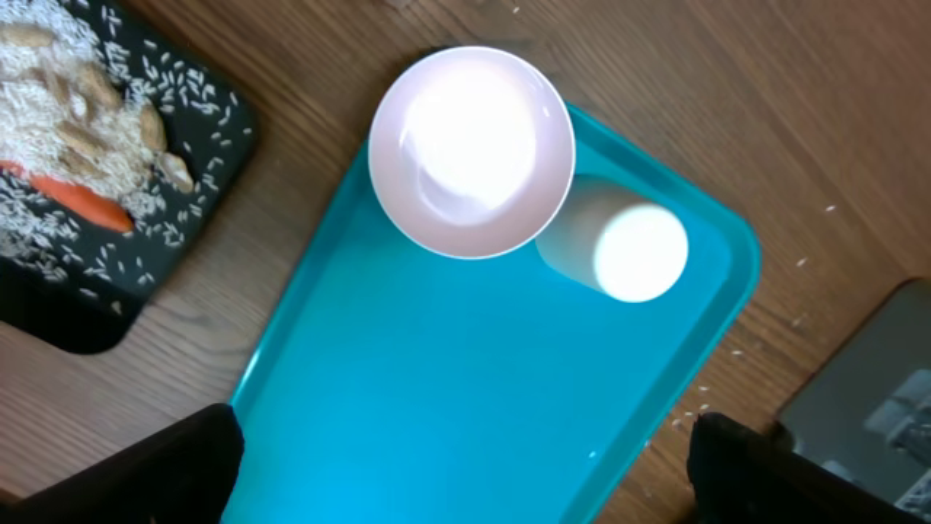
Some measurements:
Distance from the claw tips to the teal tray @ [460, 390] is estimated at 28cm.
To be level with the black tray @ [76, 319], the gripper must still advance 19cm.
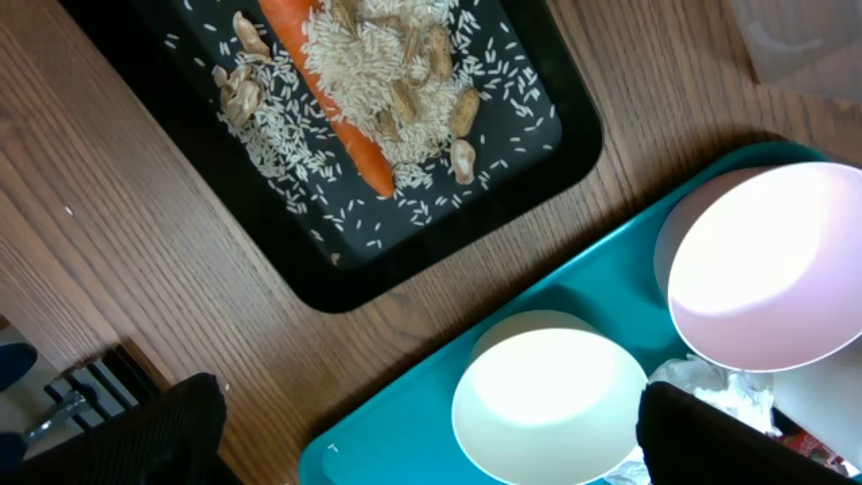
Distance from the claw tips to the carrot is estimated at 17cm.
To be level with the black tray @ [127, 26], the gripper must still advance 18cm.
